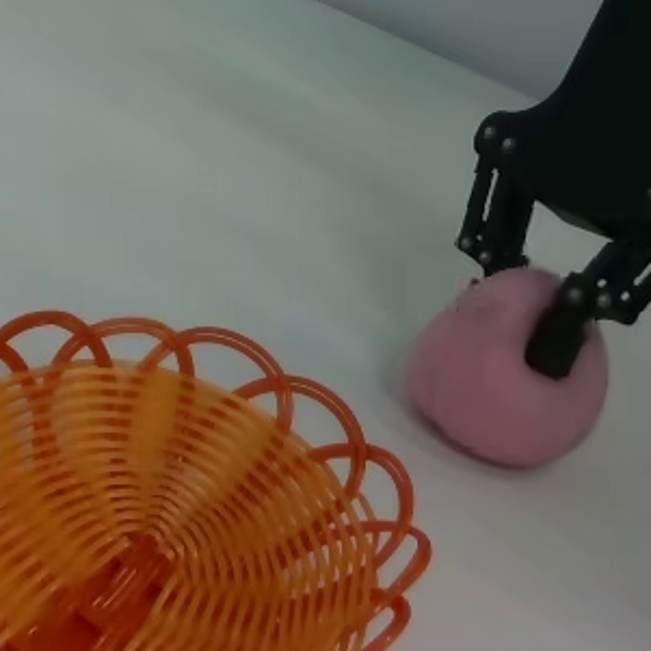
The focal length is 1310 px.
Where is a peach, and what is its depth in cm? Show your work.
Position in the image: (489, 394)
Edges: (448, 307), (581, 440)
Apparent size = sqrt((581 - 448)^2 + (440 - 307)^2) = 188 px
True size: about 5.6 cm
Depth = focal length * true size / apparent size = 1310 * 5.6 / 188 = 39.0 cm
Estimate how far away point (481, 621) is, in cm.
35.0
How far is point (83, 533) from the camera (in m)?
0.309
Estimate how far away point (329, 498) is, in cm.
32.7
